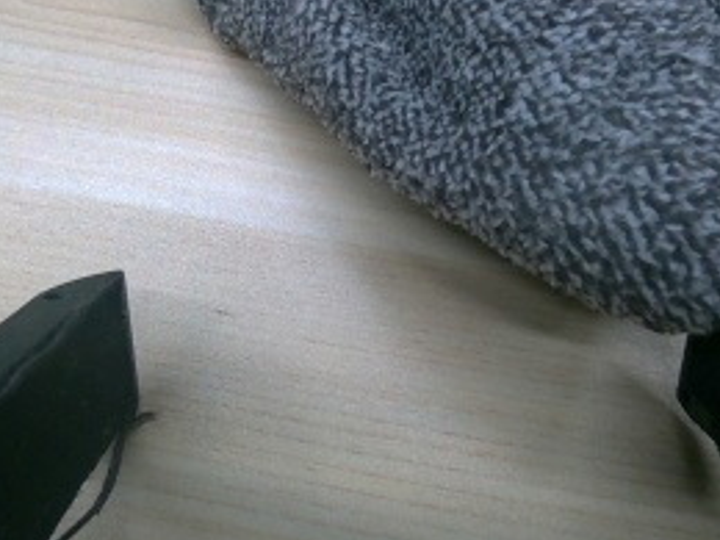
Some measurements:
Tell me which of the surface at x=696, y=62 and the surface at x=206, y=162 is more distant from the lens. the surface at x=206, y=162
How far into the scene is the surface at x=242, y=361, counting from the camera? 10.2 cm
Need depth of the surface at x=416, y=494 from the camera. 9.4 cm
Compute the depth of the surface at x=314, y=186 in camera coordinates. 11.9 cm
So how far away from us is the surface at x=652, y=353 in this picture? 10.6 cm
Measure the surface at x=206, y=162 to the surface at x=652, y=353, straight line. 9.1 cm
Does the surface at x=261, y=222 fall at a range of less than 5 cm from the camera? (Y/N) N
